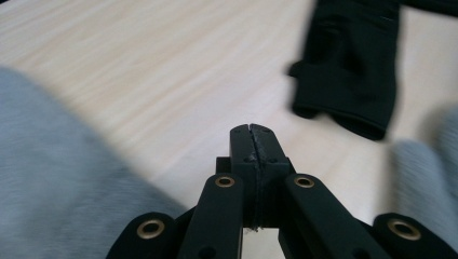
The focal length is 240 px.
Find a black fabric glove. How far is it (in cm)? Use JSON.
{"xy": [342, 72], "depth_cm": 20.6}
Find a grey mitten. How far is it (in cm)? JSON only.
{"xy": [427, 175], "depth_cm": 18.0}
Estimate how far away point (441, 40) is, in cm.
25.2
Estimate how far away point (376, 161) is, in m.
0.189
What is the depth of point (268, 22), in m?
0.257
